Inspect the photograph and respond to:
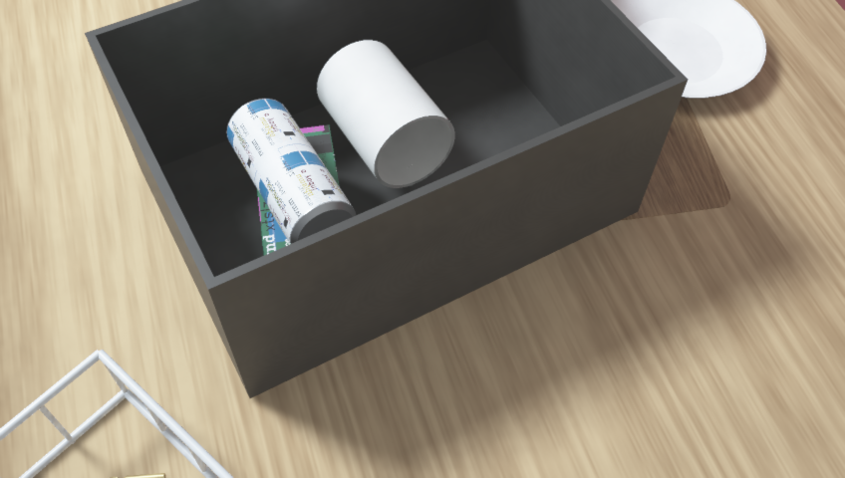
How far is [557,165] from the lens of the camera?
64.4cm

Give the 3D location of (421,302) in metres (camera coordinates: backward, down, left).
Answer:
(-0.702, 0.051, 0.001)

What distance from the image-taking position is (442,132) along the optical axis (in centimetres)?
73.8

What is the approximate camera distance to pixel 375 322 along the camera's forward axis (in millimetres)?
688

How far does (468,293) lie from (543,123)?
0.671 ft

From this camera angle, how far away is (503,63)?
34.80 inches

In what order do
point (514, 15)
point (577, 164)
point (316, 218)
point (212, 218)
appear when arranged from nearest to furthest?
point (316, 218)
point (577, 164)
point (212, 218)
point (514, 15)

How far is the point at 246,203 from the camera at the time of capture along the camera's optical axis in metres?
0.78

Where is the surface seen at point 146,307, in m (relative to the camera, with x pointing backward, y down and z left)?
(-0.724, 0.057, 0.231)

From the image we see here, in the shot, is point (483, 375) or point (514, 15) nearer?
point (483, 375)

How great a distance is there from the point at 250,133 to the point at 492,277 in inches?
9.22

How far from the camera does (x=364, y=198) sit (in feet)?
2.58

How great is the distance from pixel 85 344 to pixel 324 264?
251 millimetres

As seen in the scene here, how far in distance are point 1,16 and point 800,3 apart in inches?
33.99

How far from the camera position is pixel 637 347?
0.71 m

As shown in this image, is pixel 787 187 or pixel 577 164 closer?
pixel 577 164

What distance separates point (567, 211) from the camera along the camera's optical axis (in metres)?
0.71
